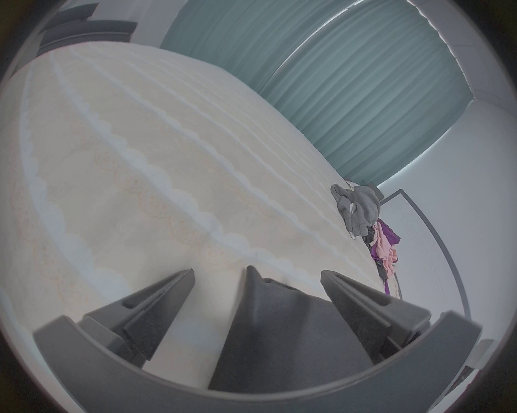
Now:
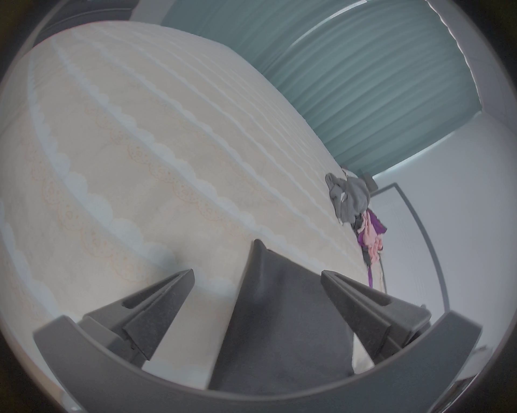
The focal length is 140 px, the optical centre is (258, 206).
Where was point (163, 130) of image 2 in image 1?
[139, 135]
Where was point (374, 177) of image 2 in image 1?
[379, 187]
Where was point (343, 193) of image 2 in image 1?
[352, 203]
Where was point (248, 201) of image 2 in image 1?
[240, 217]
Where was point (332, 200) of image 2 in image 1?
[341, 213]
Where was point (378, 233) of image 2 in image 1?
[392, 244]
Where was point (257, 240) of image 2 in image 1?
[250, 268]
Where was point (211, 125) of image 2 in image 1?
[198, 131]
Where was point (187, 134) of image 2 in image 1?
[167, 140]
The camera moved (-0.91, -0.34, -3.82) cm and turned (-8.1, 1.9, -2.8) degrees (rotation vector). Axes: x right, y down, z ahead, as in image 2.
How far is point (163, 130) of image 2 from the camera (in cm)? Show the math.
Same point in image 1: (139, 135)
Lens distortion: too large to triangulate
Estimated depth ~ 12.3 cm
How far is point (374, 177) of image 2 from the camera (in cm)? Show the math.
Same point in image 1: (379, 187)
Lens distortion: too large to triangulate
Estimated depth ~ 138.5 cm
